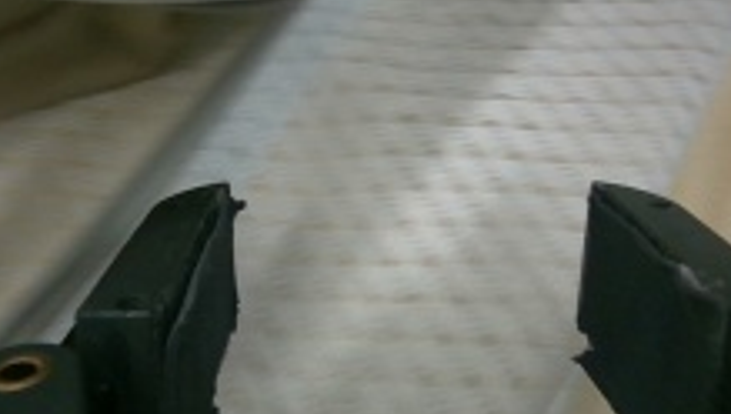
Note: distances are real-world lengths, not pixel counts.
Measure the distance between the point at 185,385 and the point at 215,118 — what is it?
0.218 feet

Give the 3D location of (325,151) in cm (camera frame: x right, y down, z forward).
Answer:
(-0.7, -1.0, 12.8)

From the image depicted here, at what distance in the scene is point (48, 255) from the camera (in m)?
0.117

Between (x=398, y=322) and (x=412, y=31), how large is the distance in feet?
0.184

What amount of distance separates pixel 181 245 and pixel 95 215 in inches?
1.90

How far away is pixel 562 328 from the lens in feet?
0.396

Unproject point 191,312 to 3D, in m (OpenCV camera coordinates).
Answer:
(-0.018, 0.011, 0.077)

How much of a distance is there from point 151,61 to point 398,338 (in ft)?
0.228

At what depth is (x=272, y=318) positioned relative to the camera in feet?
0.380

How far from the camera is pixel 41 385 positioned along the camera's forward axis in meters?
0.064

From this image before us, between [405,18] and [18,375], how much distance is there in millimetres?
98

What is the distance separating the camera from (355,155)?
128 millimetres

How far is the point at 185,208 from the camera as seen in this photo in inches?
3.66

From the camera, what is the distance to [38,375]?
6.5 cm

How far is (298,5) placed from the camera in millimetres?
140

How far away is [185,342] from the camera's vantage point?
0.074 m

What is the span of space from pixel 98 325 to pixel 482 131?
8.3 centimetres

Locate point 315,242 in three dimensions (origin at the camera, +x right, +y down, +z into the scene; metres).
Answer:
(-0.008, 0.006, 0.121)
